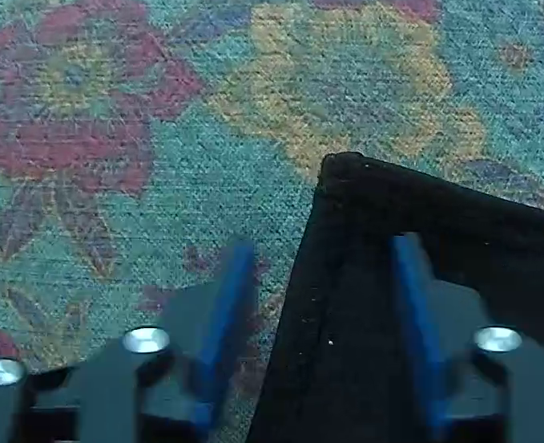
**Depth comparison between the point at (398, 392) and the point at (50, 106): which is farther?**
The point at (50, 106)

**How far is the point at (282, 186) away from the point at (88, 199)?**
0.058 metres

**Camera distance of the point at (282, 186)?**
0.143 metres

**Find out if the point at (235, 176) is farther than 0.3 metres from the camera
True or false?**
False

